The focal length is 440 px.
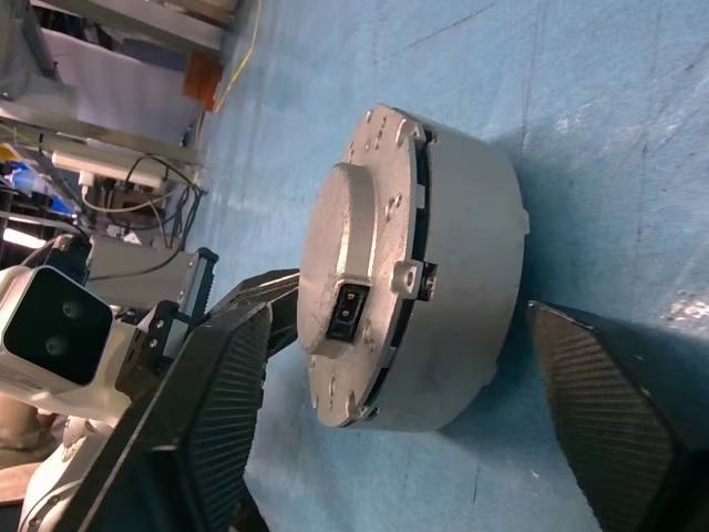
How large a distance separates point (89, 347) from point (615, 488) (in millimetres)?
191

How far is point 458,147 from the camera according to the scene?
101 mm

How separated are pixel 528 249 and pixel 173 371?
0.090 m

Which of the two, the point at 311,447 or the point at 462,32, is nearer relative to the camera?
the point at 462,32

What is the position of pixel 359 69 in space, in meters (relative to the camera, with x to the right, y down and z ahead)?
(0.006, -0.110, 0.243)

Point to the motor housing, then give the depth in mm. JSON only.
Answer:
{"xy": [466, 299], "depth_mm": 91}

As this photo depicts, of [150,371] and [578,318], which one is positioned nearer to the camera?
[578,318]

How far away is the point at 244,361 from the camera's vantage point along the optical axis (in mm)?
81

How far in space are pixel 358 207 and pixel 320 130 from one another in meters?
0.199

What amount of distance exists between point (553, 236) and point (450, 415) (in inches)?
2.00

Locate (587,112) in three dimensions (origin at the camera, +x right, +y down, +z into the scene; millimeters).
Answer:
(58, -37, 105)

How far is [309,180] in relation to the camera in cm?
28.9

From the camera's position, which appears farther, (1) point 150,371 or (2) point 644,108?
(1) point 150,371

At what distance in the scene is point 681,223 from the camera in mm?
84

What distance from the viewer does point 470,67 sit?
0.152 meters

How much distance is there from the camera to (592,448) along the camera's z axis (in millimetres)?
74

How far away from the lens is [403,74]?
0.197 m

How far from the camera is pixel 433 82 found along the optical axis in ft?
0.564
